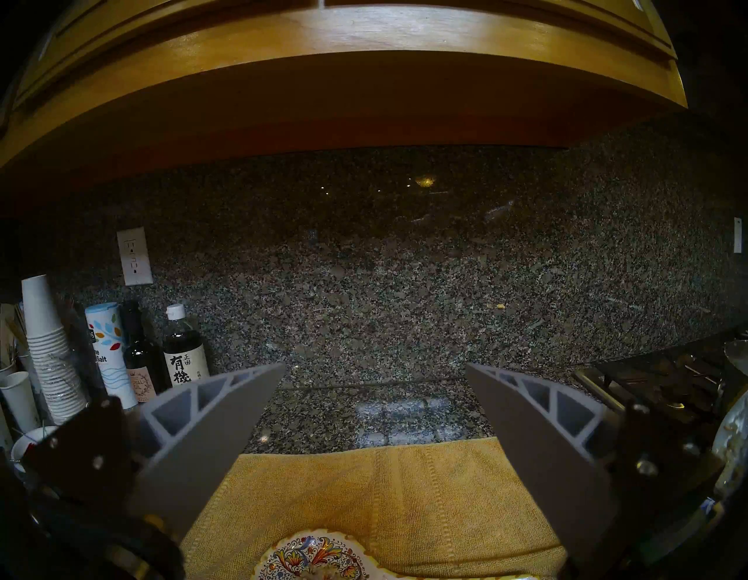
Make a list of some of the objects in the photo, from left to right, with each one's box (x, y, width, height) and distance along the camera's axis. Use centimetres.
- white electrical outlet: [117, 227, 36, 59], 49.6 cm
- dark glass bottle: [121, 300, 50, 103], 46.3 cm
- soy sauce bottle: [163, 304, 46, 82], 45.5 cm
- yellow towel: [182, 438, 384, 142], 28.9 cm

